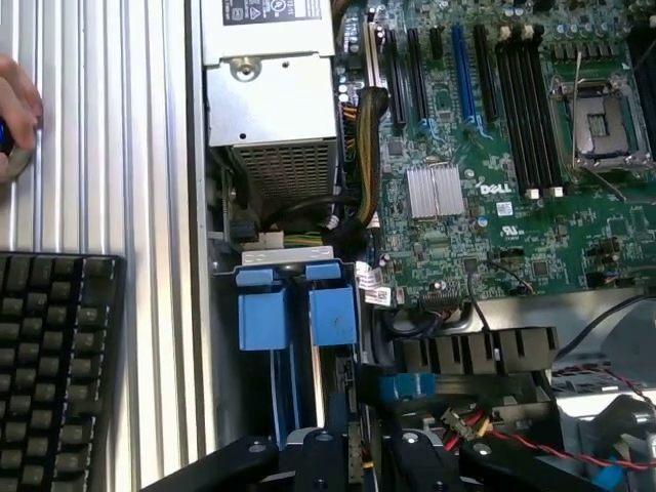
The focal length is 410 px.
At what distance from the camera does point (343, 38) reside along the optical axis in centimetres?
35.5

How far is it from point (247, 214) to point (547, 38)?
0.326m

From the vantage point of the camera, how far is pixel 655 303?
250 millimetres

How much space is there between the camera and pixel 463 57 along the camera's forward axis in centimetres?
35.0

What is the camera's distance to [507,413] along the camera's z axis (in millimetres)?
235

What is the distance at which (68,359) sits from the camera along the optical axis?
30.3 centimetres

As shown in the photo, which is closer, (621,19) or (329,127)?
(329,127)

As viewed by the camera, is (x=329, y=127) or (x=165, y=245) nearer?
(x=329, y=127)

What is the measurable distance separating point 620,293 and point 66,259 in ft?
1.496

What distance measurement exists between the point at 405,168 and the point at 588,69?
0.193m

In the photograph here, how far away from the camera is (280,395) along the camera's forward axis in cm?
21.0

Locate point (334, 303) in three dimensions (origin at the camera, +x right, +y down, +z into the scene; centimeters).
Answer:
(0.3, 2.5, 19.0)

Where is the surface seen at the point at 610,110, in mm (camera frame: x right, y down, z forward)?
(248, -123, 349)

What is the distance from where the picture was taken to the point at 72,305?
1.021ft

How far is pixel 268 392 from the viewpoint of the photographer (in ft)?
0.752

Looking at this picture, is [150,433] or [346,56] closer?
[150,433]

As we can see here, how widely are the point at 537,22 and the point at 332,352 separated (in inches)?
14.23

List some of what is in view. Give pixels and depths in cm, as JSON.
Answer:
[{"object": "keyboard", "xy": [51, 369], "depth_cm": 29.9}, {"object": "motherboard", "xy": [493, 155], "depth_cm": 34.4}]
